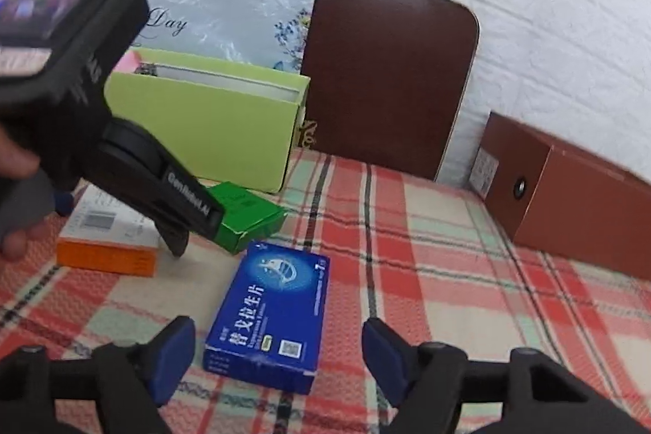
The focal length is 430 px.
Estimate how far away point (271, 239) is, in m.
0.333
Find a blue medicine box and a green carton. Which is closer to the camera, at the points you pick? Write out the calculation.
Blue medicine box: pixel (269, 312), depth ≈ 22.8 cm
Green carton: pixel (246, 217), depth ≈ 31.7 cm
Comparison: 22.8 < 31.7
Answer: blue medicine box
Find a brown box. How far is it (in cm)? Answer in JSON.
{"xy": [583, 200], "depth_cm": 36.2}
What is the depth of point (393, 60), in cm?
49.1
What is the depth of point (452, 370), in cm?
8.2
